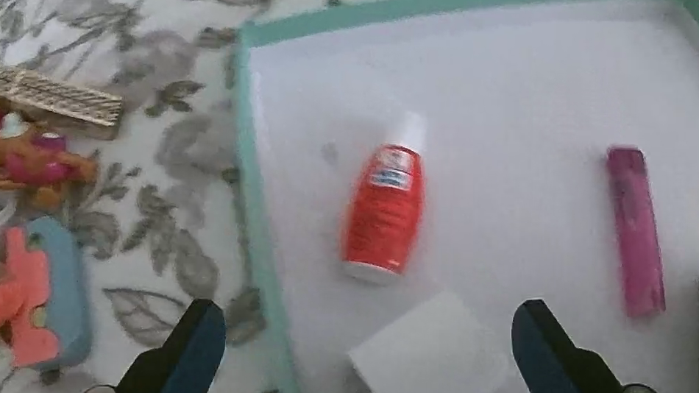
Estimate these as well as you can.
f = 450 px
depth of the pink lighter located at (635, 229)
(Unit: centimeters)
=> Approximately 17.5 centimeters
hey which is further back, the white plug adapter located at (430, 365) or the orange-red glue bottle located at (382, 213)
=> The orange-red glue bottle
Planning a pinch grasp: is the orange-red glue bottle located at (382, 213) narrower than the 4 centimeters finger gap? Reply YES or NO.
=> YES
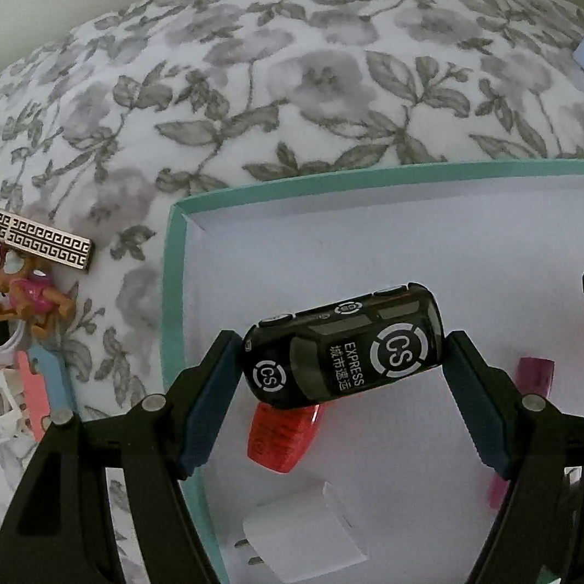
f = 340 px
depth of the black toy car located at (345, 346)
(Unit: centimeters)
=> Approximately 9.9 centimeters
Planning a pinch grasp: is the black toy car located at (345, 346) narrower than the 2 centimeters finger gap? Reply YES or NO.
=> NO
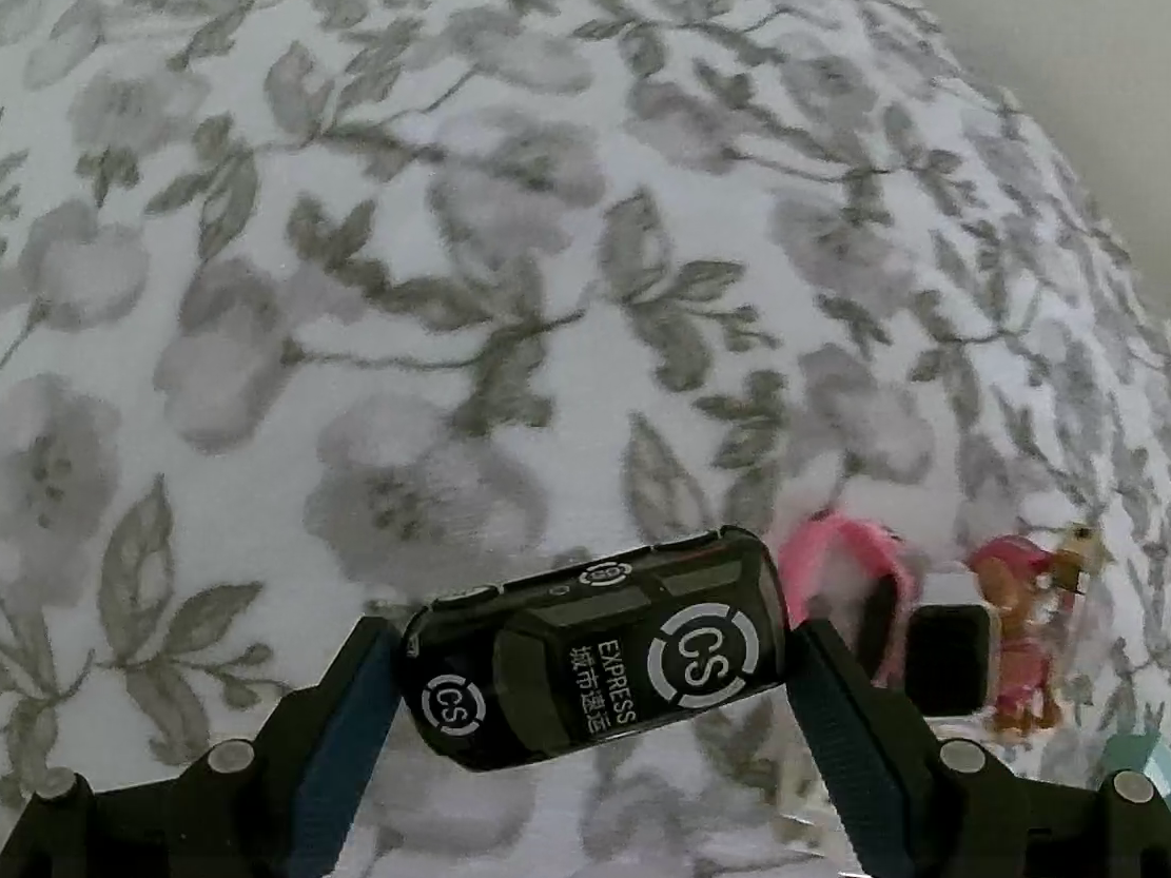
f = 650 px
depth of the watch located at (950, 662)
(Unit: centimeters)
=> Approximately 17.4 centimeters
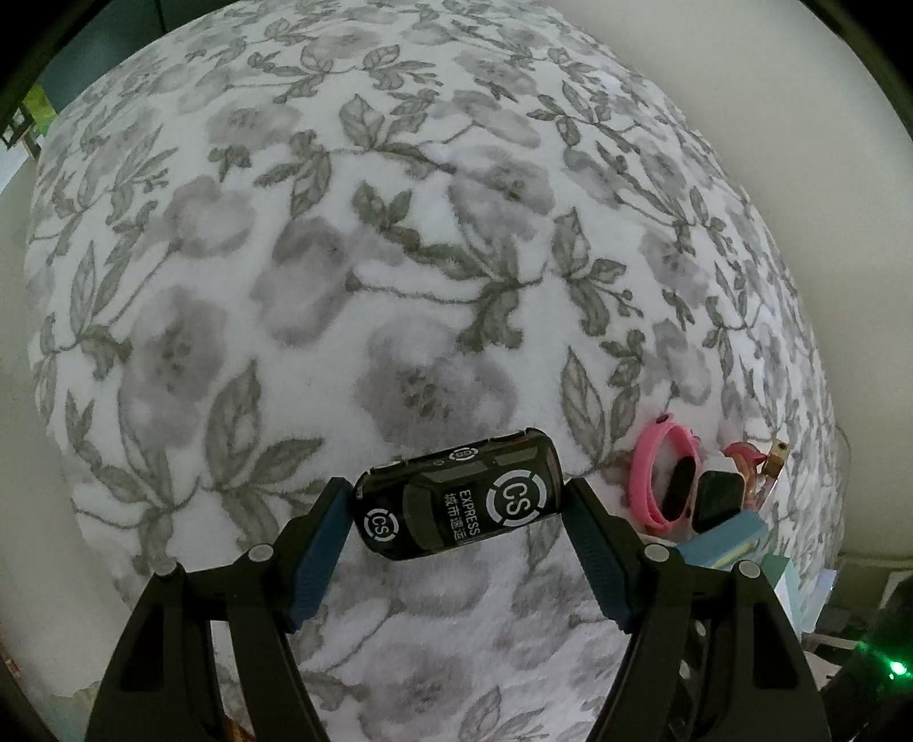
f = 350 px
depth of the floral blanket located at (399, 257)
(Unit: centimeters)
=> Approximately 15.5 centimeters
